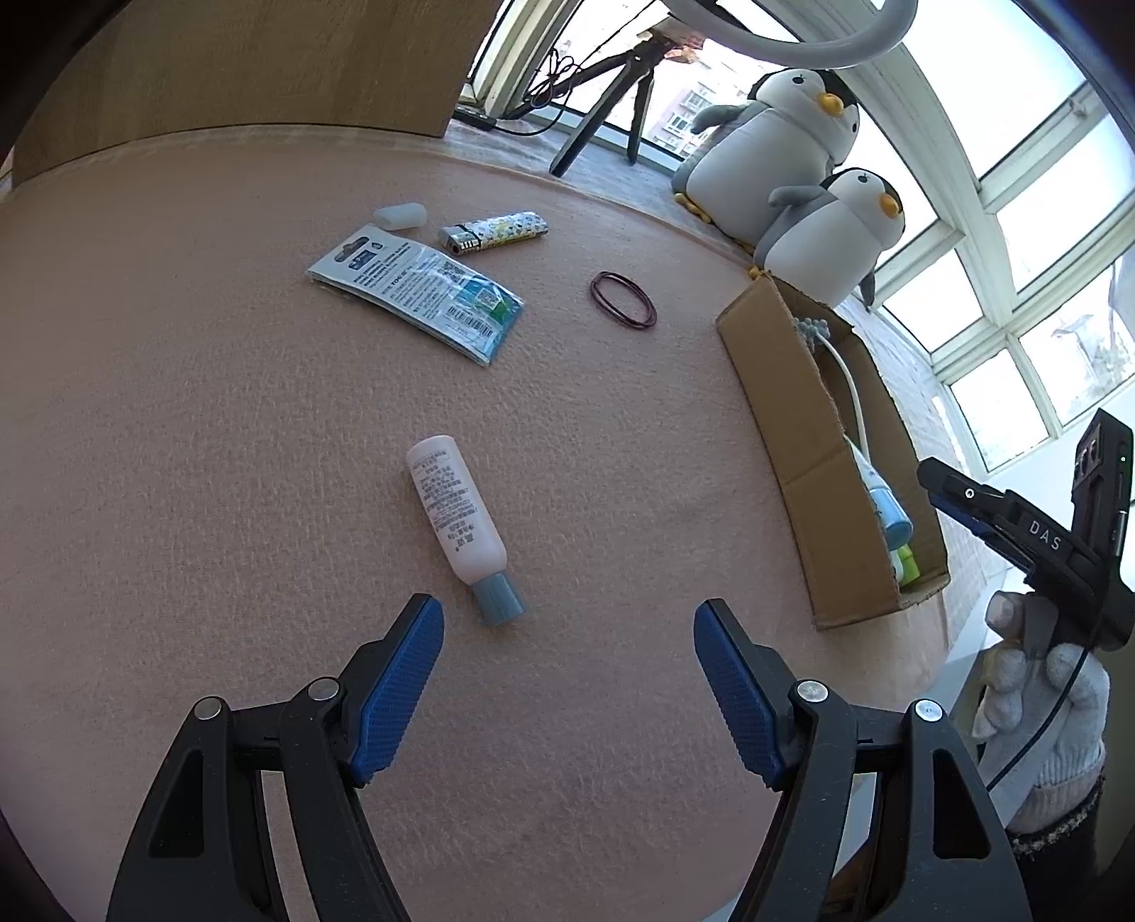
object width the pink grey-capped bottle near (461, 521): 2cm.
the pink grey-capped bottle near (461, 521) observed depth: 15cm.
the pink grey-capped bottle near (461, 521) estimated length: 7cm.
